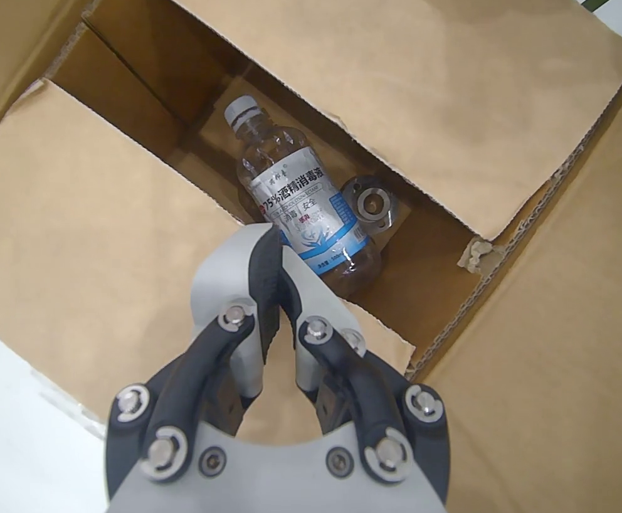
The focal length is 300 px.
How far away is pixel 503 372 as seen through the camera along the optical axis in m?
0.136

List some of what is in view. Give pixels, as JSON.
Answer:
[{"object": "clear bottle", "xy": [298, 197]}]

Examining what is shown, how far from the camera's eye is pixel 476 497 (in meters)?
0.130

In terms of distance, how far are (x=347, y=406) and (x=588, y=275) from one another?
0.427ft

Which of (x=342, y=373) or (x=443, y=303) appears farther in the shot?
(x=443, y=303)

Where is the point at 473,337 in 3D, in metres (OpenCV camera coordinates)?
(0.073, 0.037, 0.142)

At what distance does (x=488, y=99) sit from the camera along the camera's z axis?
0.145 metres

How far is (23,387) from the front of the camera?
0.131 metres

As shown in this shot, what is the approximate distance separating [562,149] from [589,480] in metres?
0.146

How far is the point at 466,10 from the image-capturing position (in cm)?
13.9

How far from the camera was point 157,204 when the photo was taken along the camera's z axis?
0.129 m

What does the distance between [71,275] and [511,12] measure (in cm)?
24.1

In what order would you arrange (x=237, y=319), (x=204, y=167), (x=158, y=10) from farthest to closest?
(x=204, y=167) → (x=158, y=10) → (x=237, y=319)

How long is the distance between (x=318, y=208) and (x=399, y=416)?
17.4 centimetres

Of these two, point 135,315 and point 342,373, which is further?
point 135,315

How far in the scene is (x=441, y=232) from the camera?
20.6 centimetres

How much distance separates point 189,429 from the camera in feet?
0.198

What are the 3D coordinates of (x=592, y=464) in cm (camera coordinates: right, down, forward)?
(11.7, 8.6, 12.3)
